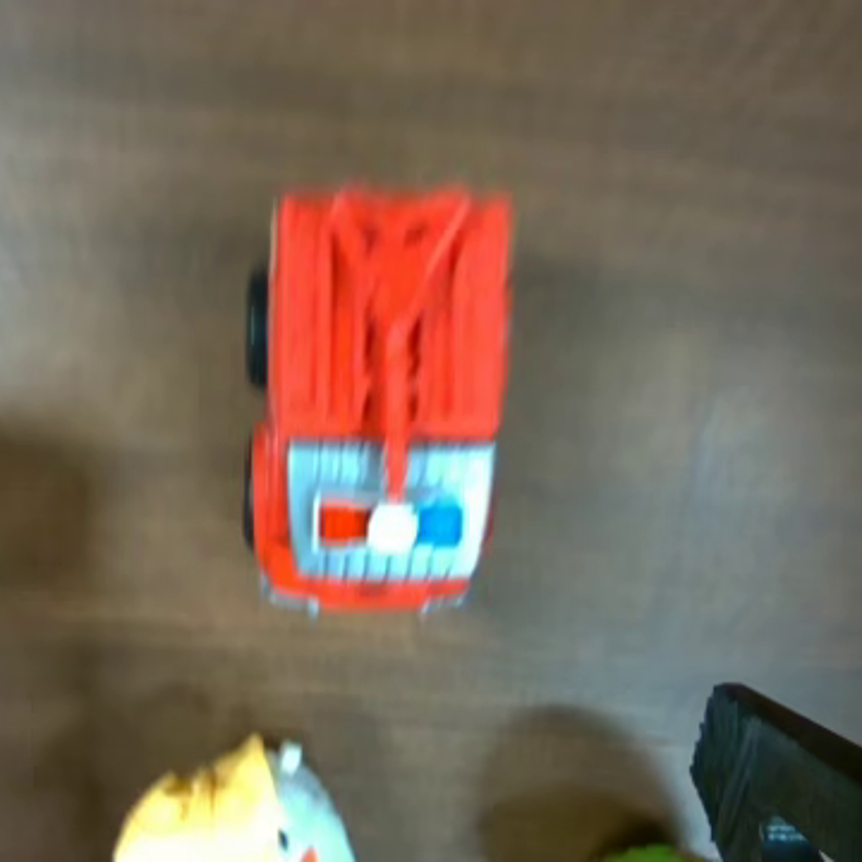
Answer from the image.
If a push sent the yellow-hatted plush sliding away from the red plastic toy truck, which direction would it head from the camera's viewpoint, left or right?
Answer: Left
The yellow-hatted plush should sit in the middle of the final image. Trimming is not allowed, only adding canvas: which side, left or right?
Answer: Left
